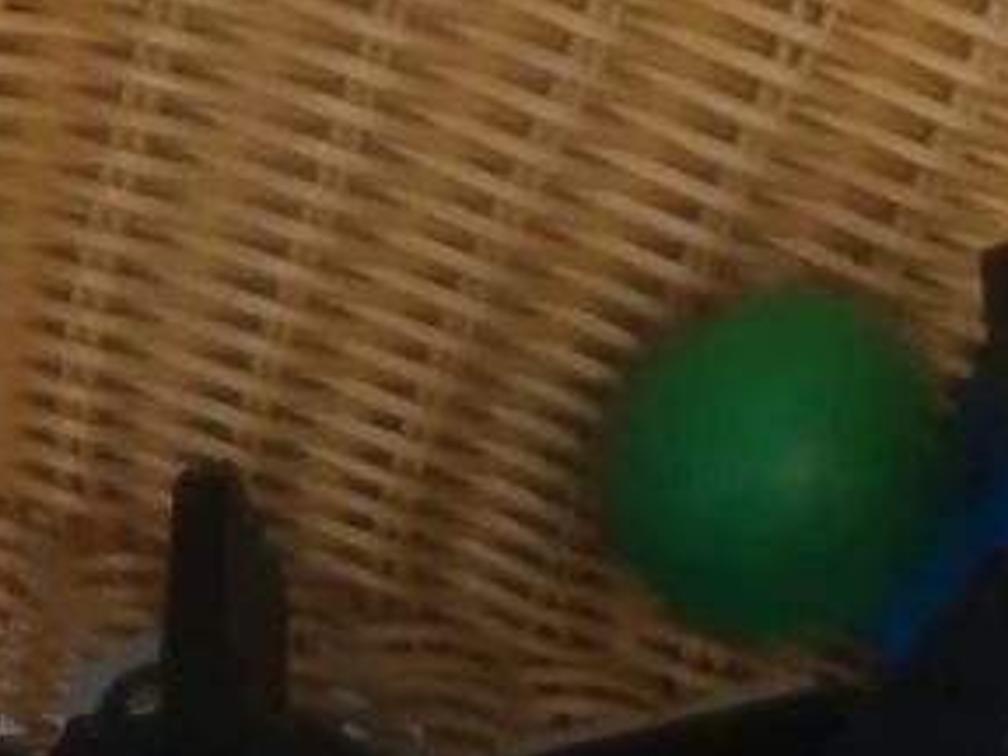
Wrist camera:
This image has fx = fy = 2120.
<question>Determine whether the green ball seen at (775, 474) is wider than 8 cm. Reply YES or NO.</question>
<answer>NO</answer>
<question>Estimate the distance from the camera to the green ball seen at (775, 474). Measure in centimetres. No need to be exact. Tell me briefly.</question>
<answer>The green ball seen at (775, 474) sits about 26 cm away.</answer>
